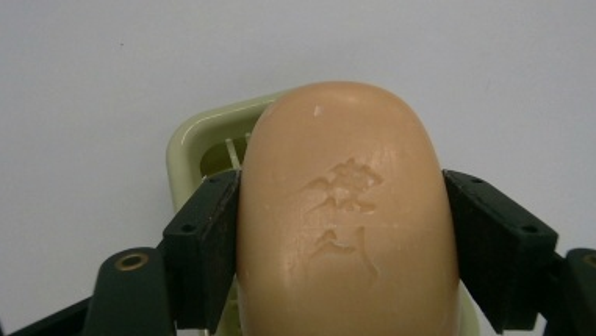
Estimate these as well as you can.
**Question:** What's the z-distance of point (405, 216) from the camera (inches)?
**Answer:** It's 2.9 in away.

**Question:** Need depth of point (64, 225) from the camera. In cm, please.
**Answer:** About 15.3 cm.

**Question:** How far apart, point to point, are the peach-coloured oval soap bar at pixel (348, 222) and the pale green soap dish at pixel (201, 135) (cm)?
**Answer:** Straight line: 8.7 cm.

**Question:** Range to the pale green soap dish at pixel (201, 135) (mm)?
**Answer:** I'd estimate 139 mm.

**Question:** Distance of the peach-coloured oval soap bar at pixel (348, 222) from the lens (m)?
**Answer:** Around 0.073 m.

